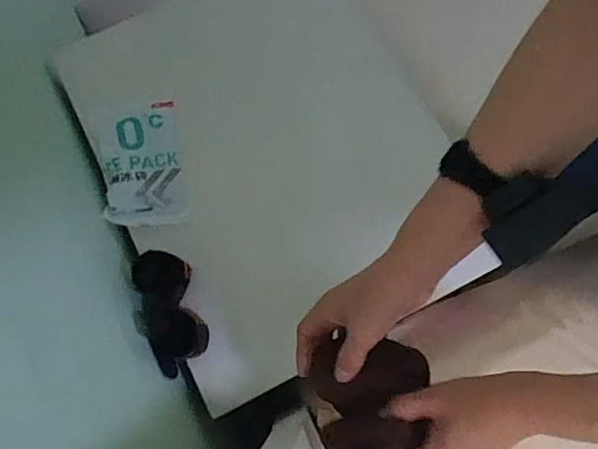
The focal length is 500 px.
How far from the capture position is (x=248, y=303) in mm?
584

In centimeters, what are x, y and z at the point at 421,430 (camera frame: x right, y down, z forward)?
(9.2, 15.4, 37.2)

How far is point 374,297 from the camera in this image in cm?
36.8

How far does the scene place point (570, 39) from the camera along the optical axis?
11.91 inches

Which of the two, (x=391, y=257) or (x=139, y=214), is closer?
(x=391, y=257)

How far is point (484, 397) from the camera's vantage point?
36.3 centimetres

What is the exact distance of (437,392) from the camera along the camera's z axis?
14.91 inches

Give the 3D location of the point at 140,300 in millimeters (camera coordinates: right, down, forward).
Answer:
(-171, 82, 536)

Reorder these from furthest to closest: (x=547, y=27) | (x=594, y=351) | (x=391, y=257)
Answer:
(x=594, y=351)
(x=391, y=257)
(x=547, y=27)

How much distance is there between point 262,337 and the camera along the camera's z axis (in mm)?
571

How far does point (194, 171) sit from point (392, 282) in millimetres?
331

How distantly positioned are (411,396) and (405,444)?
0.117 ft

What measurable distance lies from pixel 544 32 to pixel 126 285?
0.453m

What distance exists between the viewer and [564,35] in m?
0.303

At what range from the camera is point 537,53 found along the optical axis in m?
0.314

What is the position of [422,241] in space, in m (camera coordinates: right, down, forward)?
(0.087, 0.012, 0.351)

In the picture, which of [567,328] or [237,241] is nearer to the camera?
[567,328]

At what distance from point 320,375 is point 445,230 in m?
0.189

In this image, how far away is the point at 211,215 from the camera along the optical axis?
2.018ft

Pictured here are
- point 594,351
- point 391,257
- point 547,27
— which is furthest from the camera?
point 594,351

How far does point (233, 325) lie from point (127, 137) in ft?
0.834

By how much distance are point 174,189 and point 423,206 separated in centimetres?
34.0

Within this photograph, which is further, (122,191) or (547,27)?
(122,191)
